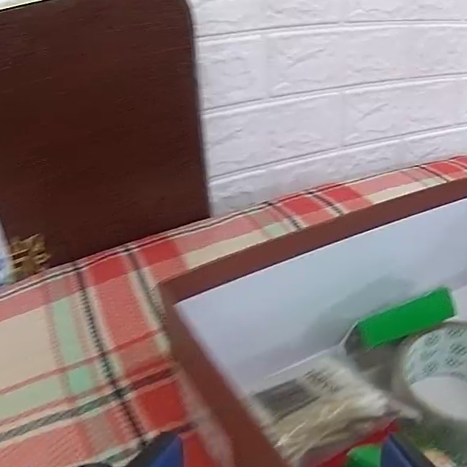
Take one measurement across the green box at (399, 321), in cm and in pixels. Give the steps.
Actual size ≈ 6.0 cm
Endpoints: (360, 337), (453, 301)
Size in pixels = √((453 - 360)² + (337 - 301)²) = 100 px
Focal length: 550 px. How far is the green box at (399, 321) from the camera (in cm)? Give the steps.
Depth = focal length · actual size / size in pixels = 550 · 6.0 / 100 = 33.0 cm
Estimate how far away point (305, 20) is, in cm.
49.0
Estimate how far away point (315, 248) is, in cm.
31.7
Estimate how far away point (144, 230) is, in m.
0.500
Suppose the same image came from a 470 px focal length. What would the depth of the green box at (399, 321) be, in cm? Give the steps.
Depth = focal length · actual size / size in pixels = 470 · 6.0 / 100 = 28.2 cm
